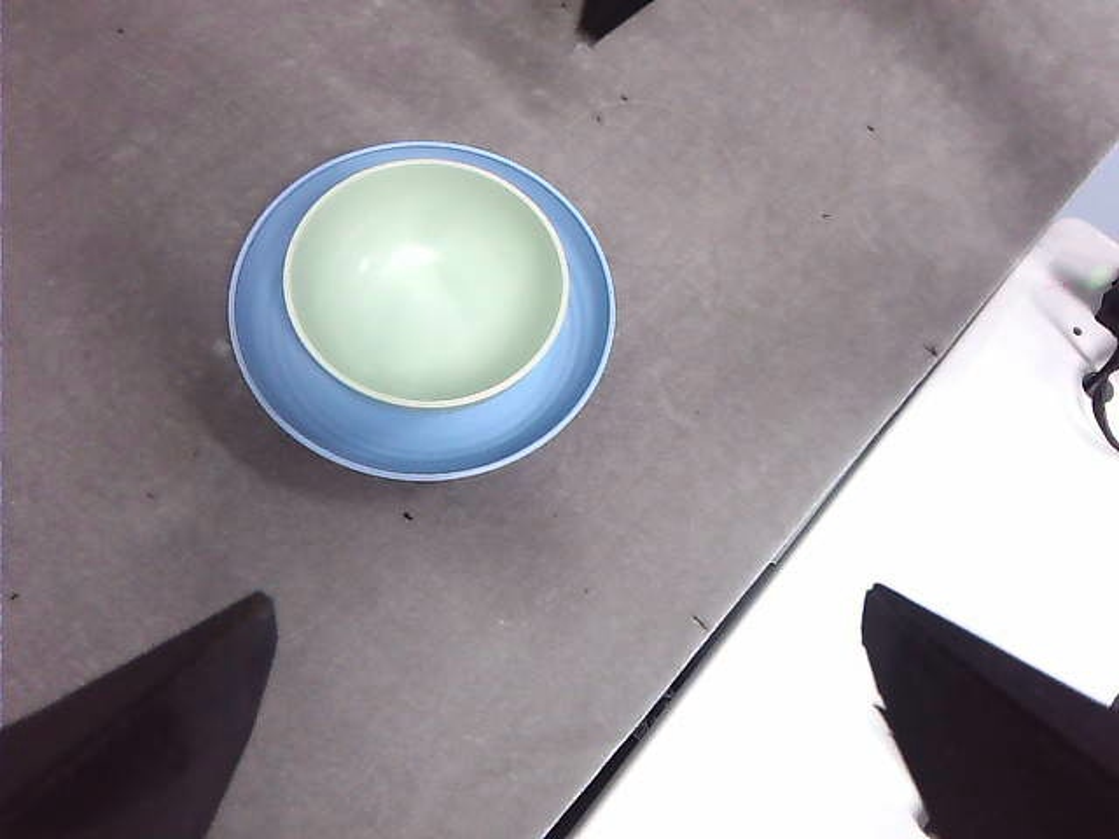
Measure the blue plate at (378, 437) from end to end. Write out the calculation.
Physical size ≈ 19.5 cm
Opposite edges: (229, 311), (614, 311)
Size in the image = 614 − 229 = 385 px
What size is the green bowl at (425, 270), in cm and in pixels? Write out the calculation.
Physical size ≈ 14.4 cm
Opposite edges: (284, 283), (567, 283)
Size in the image = 567 − 284 = 283 px
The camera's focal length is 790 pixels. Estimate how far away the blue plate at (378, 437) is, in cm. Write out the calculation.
Distance from the camera = focal length × physical size / size in the image = 790 × 19.5 / 385 = 40.0 cm
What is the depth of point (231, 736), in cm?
10.9
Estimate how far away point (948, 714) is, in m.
0.097
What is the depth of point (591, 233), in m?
0.445
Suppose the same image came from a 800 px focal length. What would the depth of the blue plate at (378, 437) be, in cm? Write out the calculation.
Distance from the camera = focal length × physical size / size in the image = 800 × 19.5 / 385 = 40.5 cm
